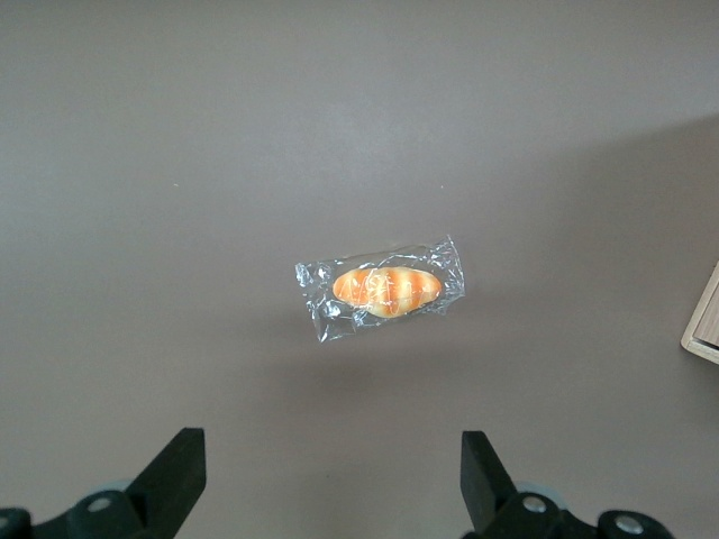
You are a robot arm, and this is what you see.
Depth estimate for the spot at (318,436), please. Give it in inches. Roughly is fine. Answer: 22 inches
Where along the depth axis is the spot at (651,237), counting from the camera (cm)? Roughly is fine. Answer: 53 centimetres
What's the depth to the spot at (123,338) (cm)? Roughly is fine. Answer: 54 centimetres
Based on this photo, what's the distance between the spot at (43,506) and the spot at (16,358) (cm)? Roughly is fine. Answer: 20 centimetres
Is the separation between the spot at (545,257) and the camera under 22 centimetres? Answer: nope
